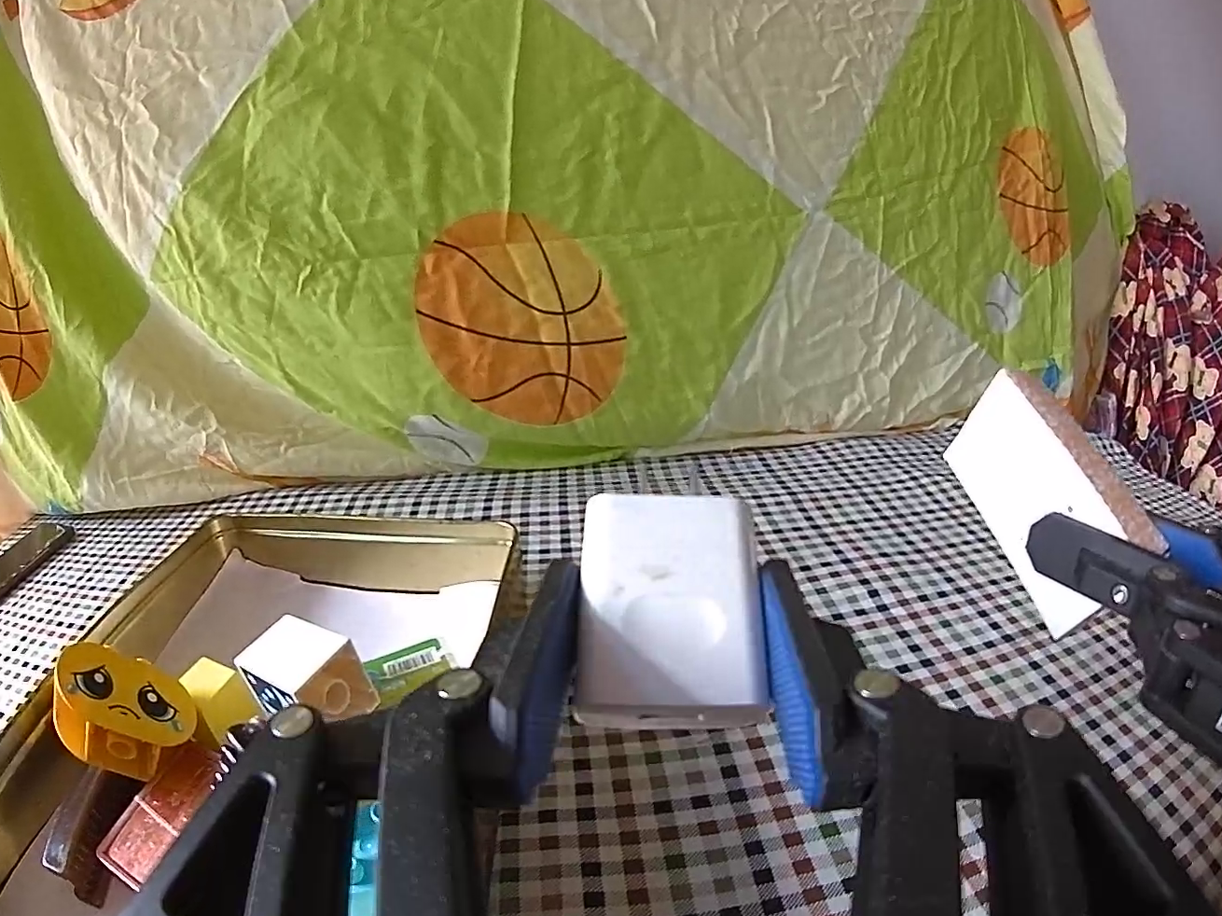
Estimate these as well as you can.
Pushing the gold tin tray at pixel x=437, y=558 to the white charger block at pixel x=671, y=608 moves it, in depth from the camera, closer
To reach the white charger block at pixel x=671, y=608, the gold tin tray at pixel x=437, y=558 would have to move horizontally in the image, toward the right.
